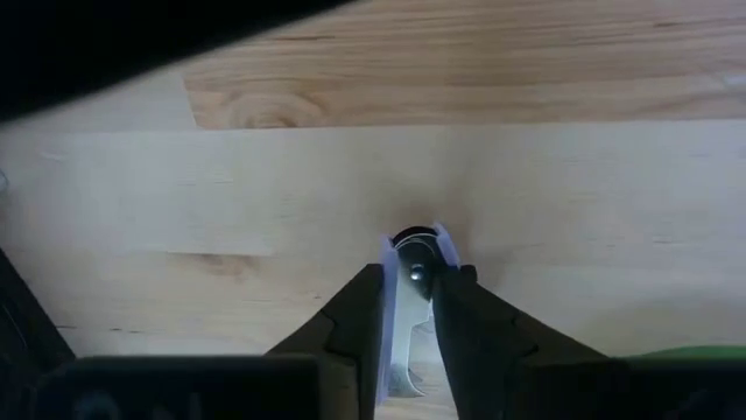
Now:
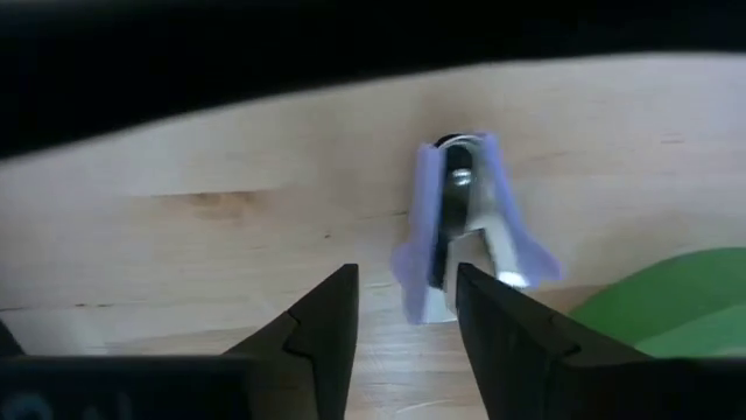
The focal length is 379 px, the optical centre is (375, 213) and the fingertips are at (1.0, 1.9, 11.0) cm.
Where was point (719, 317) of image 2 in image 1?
out of view
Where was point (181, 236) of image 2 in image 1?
[192, 285]
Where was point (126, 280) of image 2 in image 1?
[150, 314]
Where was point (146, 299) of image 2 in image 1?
[166, 330]
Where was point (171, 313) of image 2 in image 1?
[187, 343]
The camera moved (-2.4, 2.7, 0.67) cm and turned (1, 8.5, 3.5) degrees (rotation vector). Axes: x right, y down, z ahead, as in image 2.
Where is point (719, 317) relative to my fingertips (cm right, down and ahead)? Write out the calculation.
In image 1: out of view, so can't triangulate
Depth: about 11.2 cm
Right of the camera = (x - centre x) * depth / focal length = (719 - 375) * 11.2 / 379 = 10.2 cm
Down from the camera = (y - centre y) * depth / focal length = (317 - 213) * 11.2 / 379 = 3.1 cm
Offset = (right, down, depth) - fingertips = (10.2, 3.1, 11.2) - (1.0, 1.9, 11.0) = (9.2, 1.2, 0.2) cm
Would closing now pinch that exact spot? no
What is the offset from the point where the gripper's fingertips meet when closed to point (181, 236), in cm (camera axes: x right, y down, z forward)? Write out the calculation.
In image 1: (192, 285)
Lens distortion: small
Corrected for the turn = (192, 285) rotated by (-1, -8.5, -3.5) degrees = (121, 313)
Parallax in y = 313 - 236 = 77 px
Pixels from centre = 313 - 213 = 100 px
Depth = (focal length * move down - pixels from centre * move ahead) / parallax = (379 * 2.7 - 100 * 0.67) / 77 = (1023.3 - 67) / 77 = 956.3 / 77 = 12.4 cm
Right of the camera = (x - centre x) * depth / focal length = (181 - 375) * 12.4 / 379 = -6.3 cm
Down from the camera = (y - centre y) * depth / focal length = (236 - 213) * 12.4 / 379 = 0.8 cm
Offset = (right, down, depth) - fingertips = (-6.3, 0.8, 12.4) - (1.0, 1.9, 11.0) = (-7.3, -1.1, 1.4) cm
Would closing now pinch that exact spot? no
